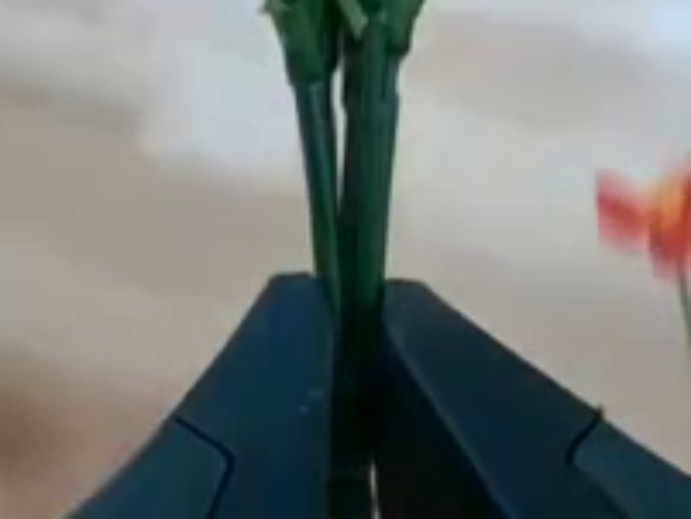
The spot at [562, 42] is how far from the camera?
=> 35.3 cm from the camera.
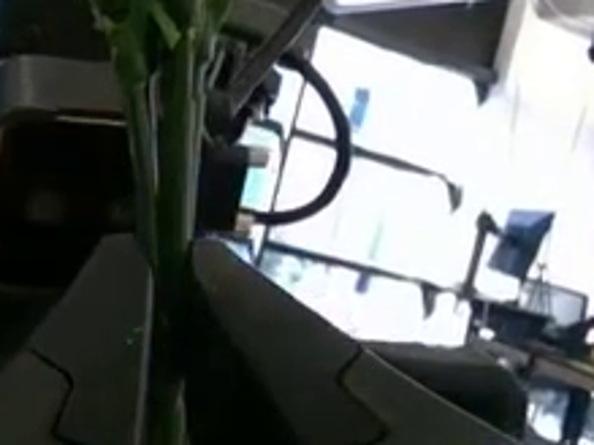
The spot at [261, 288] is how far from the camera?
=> 9.2 cm from the camera.
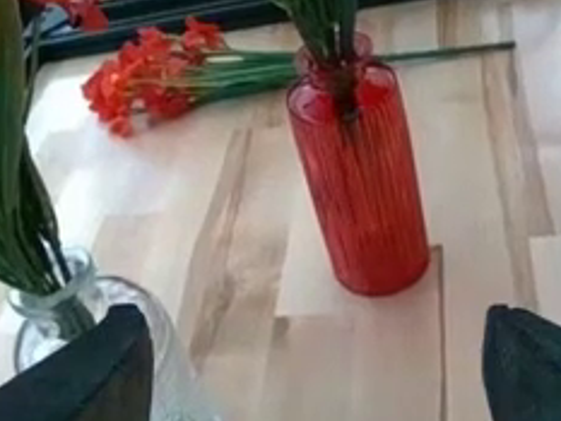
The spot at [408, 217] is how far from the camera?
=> 38.6 cm from the camera.
